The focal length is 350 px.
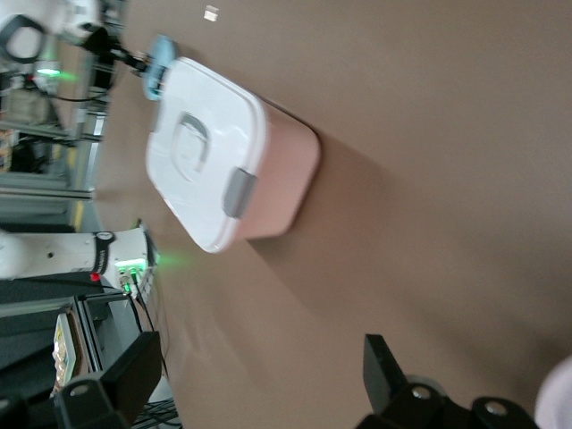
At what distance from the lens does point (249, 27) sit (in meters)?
0.71

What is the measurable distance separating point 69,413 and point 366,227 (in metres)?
0.43

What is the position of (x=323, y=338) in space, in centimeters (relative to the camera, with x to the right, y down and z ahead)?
(5.4, 19.0, 53.5)

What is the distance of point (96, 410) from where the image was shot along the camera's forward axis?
98 mm

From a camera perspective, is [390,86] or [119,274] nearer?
[390,86]

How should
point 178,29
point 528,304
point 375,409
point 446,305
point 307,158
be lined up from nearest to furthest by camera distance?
point 375,409 → point 528,304 → point 446,305 → point 307,158 → point 178,29

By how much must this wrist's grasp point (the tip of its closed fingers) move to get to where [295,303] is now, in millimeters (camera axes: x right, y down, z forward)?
(23, 87, 419)

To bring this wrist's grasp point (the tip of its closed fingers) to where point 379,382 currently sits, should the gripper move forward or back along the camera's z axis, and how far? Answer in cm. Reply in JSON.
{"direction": "back", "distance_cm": 4.2}

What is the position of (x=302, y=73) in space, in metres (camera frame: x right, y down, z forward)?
(0.024, -0.243, 0.590)

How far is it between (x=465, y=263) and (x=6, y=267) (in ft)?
3.10

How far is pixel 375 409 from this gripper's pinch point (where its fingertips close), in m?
0.06

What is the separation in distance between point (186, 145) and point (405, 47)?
1.156 feet

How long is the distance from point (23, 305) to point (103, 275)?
1.07 meters

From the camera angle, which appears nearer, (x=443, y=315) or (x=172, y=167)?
(x=443, y=315)

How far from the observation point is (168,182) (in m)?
0.60

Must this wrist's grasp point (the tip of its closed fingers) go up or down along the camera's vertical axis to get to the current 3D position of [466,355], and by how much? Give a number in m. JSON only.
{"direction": "down", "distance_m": 0.096}

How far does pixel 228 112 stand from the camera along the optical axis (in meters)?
0.47

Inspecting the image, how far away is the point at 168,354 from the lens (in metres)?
0.93

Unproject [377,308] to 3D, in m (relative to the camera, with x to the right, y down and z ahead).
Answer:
(0.121, 0.125, 0.467)

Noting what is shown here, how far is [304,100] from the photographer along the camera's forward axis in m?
0.58

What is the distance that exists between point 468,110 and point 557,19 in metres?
0.11

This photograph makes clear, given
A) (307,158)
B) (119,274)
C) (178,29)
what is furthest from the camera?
(119,274)

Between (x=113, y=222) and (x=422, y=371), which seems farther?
(x=113, y=222)

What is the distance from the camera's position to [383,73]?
1.551 ft

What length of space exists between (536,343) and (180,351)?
2.560 feet

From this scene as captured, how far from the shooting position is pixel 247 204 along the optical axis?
46.5 cm

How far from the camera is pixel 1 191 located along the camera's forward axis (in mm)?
1379
